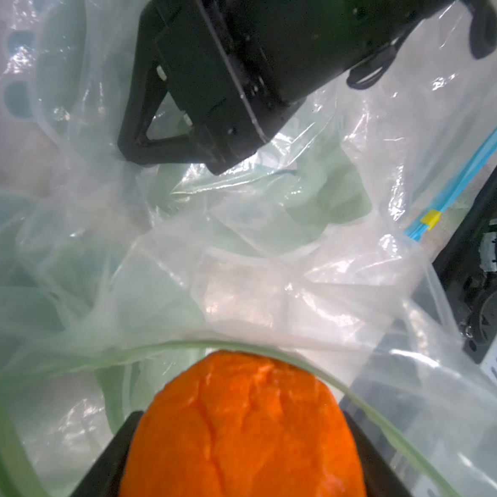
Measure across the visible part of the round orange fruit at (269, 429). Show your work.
Actual size: about 5.5 cm
Opposite edges: (136, 429), (348, 429)
Apparent size = 348 - 136 = 212 px
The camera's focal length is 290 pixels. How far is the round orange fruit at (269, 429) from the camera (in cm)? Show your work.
Distance from the camera = focal length * actual size / apparent size = 290 * 5.5 / 212 = 7.5 cm
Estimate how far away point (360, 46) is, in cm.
10.0
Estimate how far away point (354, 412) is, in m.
0.214
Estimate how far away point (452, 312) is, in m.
0.247
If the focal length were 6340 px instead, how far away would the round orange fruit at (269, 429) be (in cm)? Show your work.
Distance from the camera = focal length * actual size / apparent size = 6340 * 5.5 / 212 = 164.5 cm
